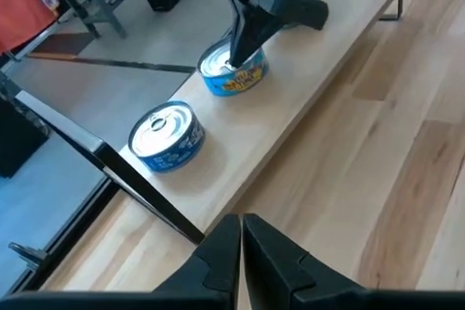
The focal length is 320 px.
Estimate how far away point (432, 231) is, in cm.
25.1
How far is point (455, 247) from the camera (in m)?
0.238
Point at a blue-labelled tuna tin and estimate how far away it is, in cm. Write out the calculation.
Pixel: (166, 139)
Edge pixels: (143, 161), (193, 112)
Size in pixels = √((193 - 143)² + (161 - 112)²) = 70 px
True size ≈ 7.8 cm
Distance = focal length · true size / size in pixels = 320 · 7.8 / 70 = 35.7 cm
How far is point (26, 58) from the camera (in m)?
4.195
